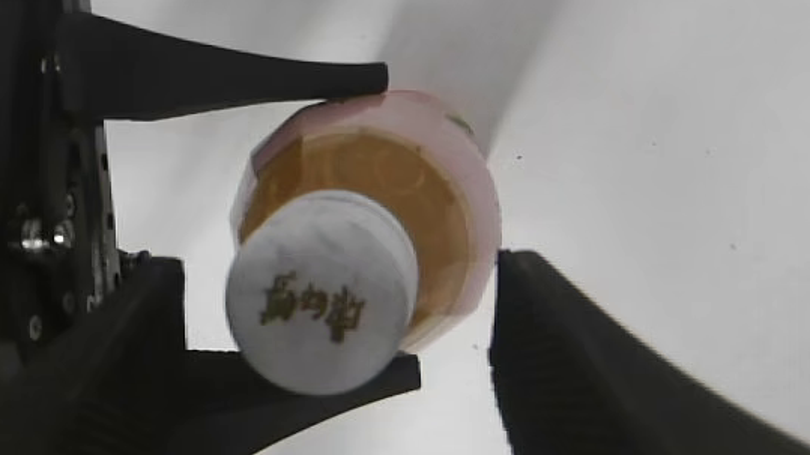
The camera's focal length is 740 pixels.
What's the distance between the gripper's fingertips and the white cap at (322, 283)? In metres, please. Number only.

0.008

